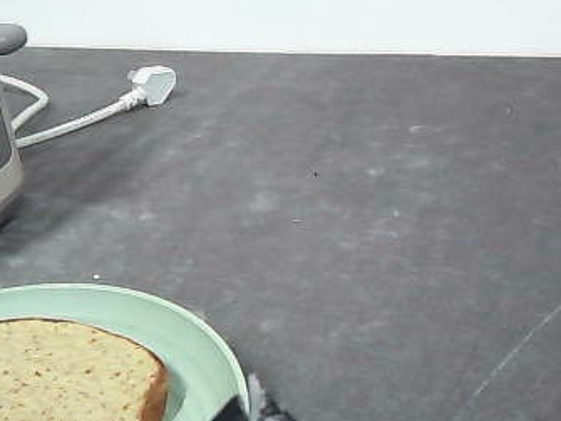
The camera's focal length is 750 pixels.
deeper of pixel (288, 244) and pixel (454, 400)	Pixel (288, 244).
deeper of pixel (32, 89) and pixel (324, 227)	Pixel (32, 89).
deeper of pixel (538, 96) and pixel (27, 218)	Pixel (538, 96).
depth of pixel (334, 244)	43.8 cm.
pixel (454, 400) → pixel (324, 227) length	16.5 cm.
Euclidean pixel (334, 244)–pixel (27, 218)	20.2 cm.
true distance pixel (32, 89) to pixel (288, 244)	37.5 cm.
